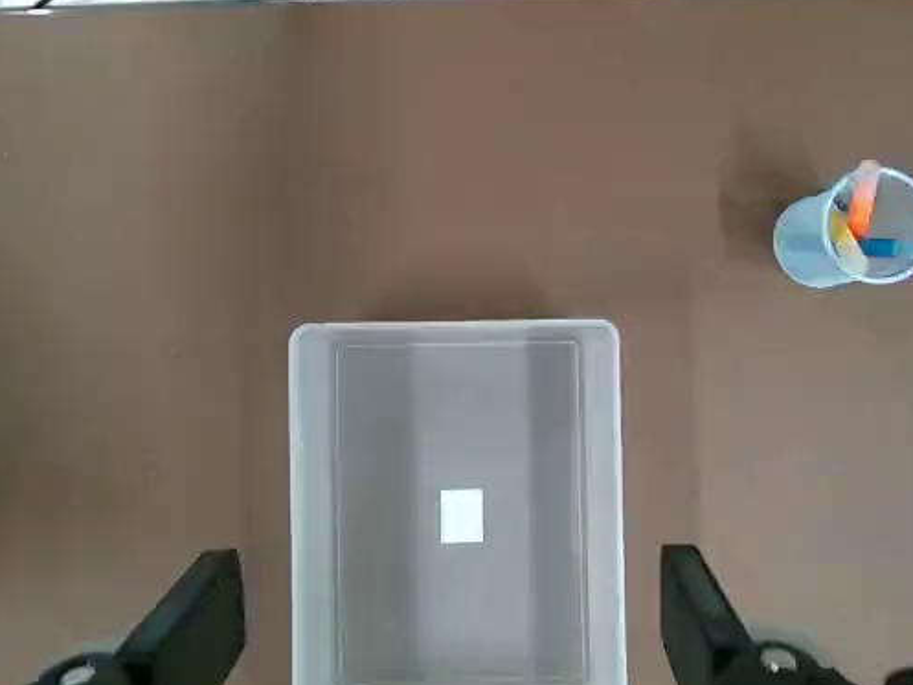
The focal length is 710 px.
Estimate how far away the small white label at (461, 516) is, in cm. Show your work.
Physical size ≈ 4.3 cm
Edges: (461, 491), (461, 542)
Size in pixels = 542 − 491 = 51 px
Distance = focal length × physical size ÷ size in pixels = 710 × 4.3 ÷ 51 = 59.9 cm
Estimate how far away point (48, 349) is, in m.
0.60
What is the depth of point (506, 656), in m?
0.60
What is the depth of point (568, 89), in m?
0.63
